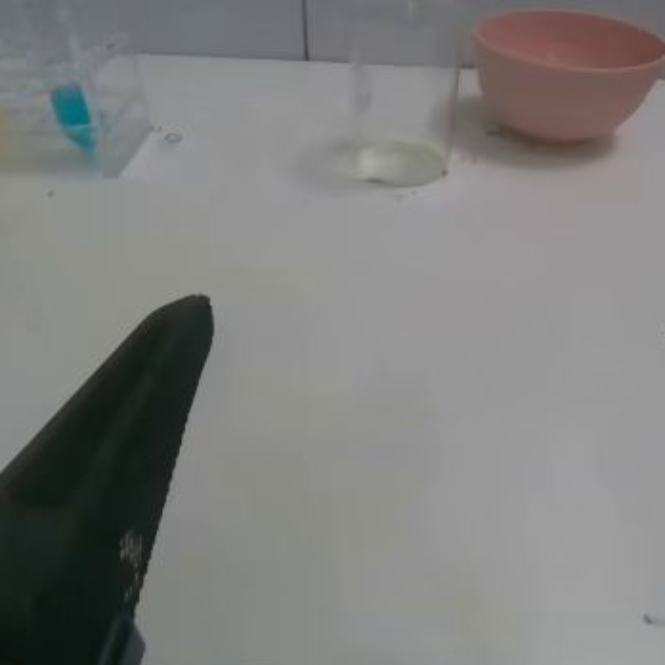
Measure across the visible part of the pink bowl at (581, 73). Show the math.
Actual span ≈ 12.5 cm
Edge pixels: (480, 76), (656, 76)
Span in pixels = 656 - 480 = 176 px
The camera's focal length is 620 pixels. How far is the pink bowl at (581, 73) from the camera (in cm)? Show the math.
Depth = focal length × actual span / span in pixels = 620 × 12.5 / 176 = 44.0 cm
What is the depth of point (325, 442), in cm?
27.3
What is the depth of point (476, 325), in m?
0.33
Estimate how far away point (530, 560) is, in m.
0.23
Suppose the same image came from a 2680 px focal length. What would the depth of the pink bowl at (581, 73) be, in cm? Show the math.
Depth = focal length × actual span / span in pixels = 2680 × 12.5 / 176 = 190.3 cm
